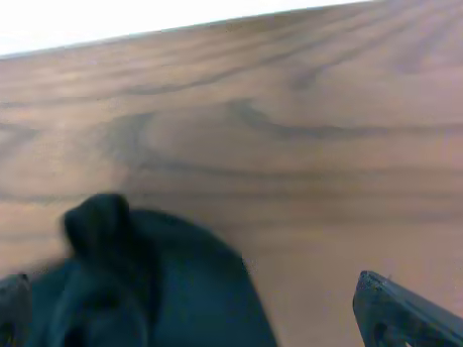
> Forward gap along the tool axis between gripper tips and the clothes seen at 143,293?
6.1 cm.
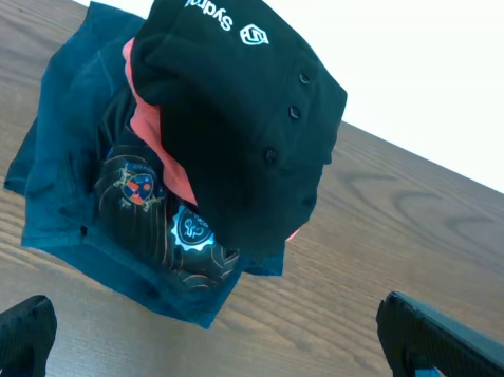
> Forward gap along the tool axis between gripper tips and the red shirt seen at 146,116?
22.9 cm.
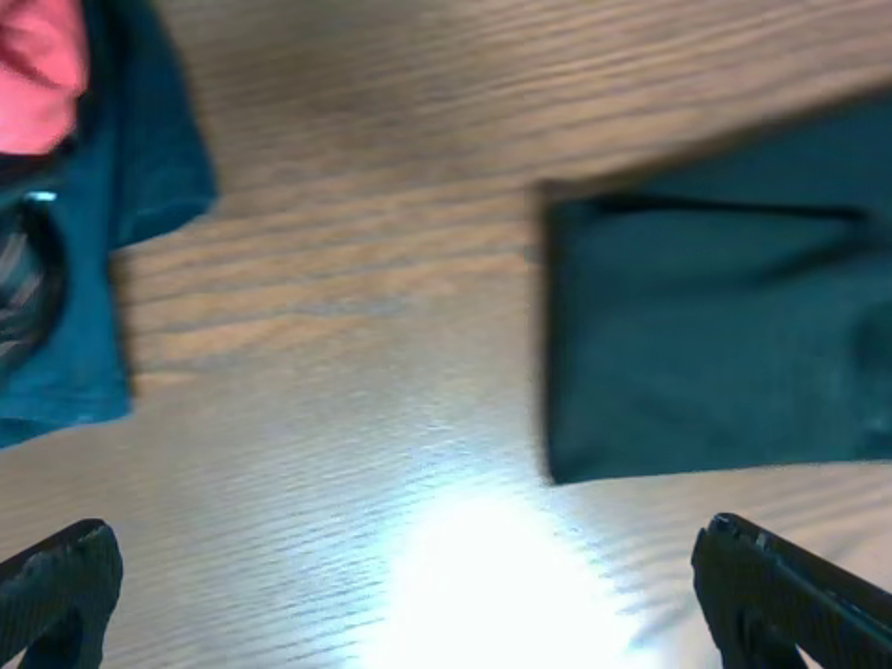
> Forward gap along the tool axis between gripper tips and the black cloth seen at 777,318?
20.4 cm.
